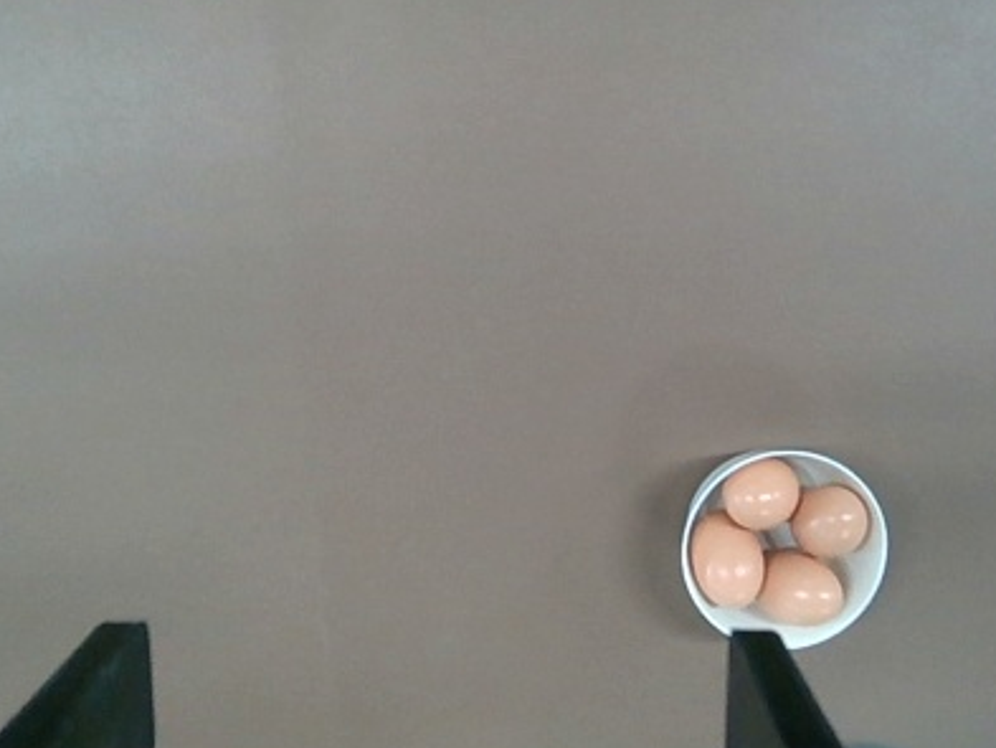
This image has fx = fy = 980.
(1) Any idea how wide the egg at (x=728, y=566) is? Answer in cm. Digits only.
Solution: 4.0
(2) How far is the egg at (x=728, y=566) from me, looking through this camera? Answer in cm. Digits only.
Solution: 56.0
